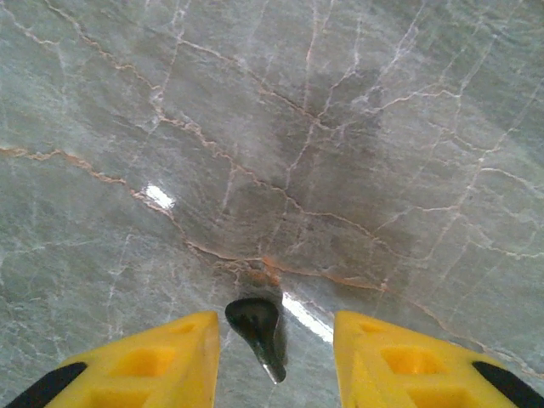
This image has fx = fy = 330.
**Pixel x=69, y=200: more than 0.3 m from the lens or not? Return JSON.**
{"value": false}

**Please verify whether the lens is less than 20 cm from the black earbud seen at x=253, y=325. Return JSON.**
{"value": true}

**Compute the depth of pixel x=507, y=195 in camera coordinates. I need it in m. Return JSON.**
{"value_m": 0.089}

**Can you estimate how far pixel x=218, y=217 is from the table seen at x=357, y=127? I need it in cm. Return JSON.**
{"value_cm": 4.8}

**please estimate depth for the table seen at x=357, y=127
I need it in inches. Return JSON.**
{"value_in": 3.6}

